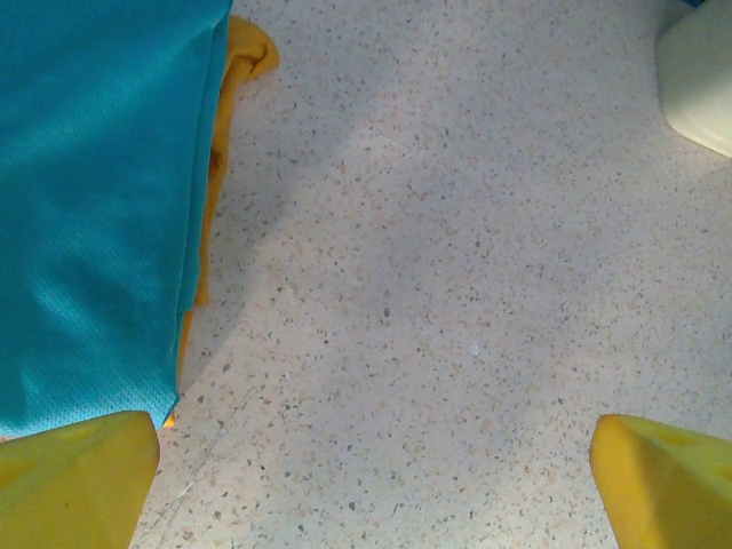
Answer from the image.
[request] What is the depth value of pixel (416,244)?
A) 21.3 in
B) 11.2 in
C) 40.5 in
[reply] B
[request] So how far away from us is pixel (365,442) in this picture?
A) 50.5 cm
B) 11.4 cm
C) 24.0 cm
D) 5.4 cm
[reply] C
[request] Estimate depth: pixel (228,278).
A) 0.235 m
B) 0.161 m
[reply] A
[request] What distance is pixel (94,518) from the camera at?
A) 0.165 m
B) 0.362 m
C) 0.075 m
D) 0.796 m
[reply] C
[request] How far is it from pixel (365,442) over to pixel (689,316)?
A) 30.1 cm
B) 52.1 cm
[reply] A
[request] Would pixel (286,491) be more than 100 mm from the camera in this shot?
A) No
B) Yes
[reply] B
